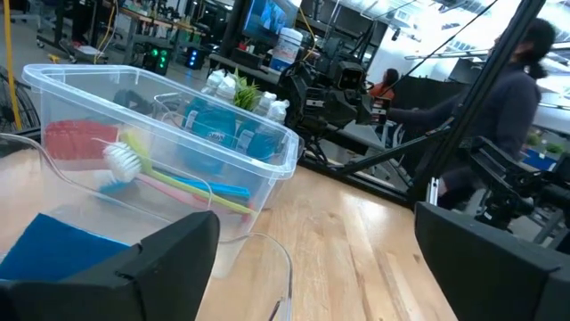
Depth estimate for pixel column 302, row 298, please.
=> Approximately 33.8 cm.
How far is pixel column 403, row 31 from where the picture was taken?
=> Approximately 456.9 cm.
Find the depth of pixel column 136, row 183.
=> Approximately 27.6 cm.
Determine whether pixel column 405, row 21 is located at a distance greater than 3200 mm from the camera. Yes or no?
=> Yes.
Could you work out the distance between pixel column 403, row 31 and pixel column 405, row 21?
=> Approximately 14.5 cm.
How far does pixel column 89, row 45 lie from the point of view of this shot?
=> Approximately 411.2 cm.
